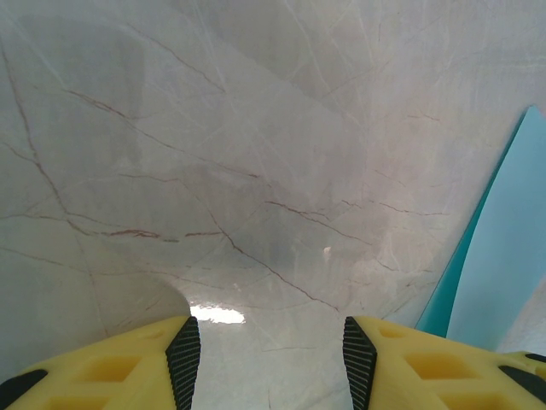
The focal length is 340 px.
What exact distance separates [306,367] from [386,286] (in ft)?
0.146

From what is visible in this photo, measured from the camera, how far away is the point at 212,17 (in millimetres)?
74

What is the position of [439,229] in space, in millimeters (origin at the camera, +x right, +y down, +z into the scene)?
(73, 10, 141)

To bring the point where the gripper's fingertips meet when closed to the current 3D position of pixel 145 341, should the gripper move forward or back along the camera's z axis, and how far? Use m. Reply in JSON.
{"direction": "back", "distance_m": 0.019}

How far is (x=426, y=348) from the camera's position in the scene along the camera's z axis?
69 mm

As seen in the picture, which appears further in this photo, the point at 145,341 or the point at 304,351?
the point at 304,351

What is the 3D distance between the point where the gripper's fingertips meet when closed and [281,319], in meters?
0.018

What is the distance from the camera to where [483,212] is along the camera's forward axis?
0.155 meters

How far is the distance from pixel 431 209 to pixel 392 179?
30 millimetres

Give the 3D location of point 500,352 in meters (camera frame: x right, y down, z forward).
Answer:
(0.152, 0.096, 0.217)

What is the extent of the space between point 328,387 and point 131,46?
0.448ft

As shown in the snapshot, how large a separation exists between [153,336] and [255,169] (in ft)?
0.157

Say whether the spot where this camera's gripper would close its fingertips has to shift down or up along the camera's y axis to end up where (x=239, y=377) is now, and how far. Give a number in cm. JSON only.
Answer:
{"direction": "down", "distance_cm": 2.1}

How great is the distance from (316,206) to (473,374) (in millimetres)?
58

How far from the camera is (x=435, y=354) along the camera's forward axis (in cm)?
6.9

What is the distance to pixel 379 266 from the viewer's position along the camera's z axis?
12.8cm

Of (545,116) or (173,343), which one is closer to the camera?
(173,343)

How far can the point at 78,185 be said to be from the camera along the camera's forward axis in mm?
70

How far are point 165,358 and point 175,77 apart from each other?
6.0 centimetres

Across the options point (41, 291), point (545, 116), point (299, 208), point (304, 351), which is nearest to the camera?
point (41, 291)

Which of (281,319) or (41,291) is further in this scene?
(281,319)

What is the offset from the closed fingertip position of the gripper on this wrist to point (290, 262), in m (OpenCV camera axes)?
(0.006, -0.017, 0.013)

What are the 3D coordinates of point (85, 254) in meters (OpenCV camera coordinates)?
(-0.041, 0.011, 0.075)

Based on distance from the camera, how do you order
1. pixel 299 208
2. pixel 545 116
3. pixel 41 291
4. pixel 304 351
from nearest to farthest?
pixel 41 291, pixel 299 208, pixel 304 351, pixel 545 116

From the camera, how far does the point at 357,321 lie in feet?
0.274

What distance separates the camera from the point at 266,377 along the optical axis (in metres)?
0.116

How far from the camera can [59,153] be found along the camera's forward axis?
0.220 feet
